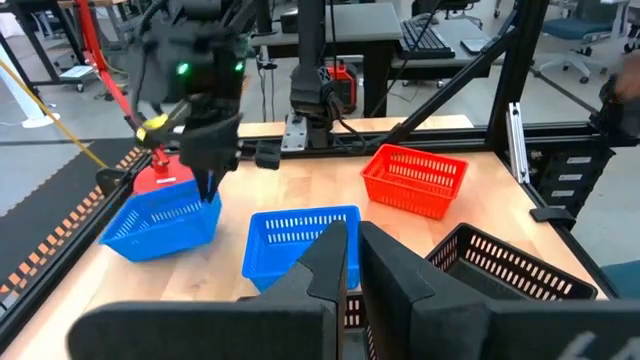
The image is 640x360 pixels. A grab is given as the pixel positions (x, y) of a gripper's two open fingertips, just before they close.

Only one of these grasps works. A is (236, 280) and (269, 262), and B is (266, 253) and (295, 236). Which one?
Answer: A

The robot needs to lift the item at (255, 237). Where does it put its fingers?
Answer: [[239, 259], [270, 254]]

